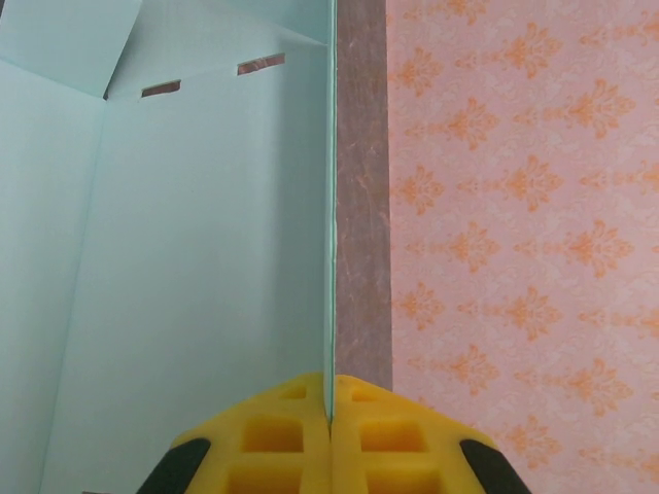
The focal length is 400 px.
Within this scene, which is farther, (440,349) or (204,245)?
(440,349)

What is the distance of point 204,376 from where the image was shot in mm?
157

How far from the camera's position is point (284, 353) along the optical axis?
0.135m

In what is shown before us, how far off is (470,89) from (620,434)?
0.399 metres

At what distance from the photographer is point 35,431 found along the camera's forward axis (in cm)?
17.5

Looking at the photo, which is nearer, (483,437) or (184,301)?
(483,437)

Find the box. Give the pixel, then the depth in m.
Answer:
(207, 258), 0.169 m

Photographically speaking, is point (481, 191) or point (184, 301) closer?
point (184, 301)

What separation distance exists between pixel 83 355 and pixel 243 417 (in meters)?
0.151

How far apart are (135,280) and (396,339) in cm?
38.5

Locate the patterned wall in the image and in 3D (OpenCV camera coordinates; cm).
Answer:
(515, 206), at (20.1, -4.1, 44.3)

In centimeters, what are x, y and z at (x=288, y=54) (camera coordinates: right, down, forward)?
(-1.8, -7.7, 16.2)

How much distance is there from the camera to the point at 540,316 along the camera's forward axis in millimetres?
435

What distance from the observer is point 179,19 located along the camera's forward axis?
18.6cm

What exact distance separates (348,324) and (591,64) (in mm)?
362

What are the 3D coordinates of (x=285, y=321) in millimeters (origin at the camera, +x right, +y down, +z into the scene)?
(-16, 27, 138)

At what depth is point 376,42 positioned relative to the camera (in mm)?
462

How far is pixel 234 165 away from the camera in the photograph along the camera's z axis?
0.561ft

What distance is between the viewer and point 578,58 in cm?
41.1
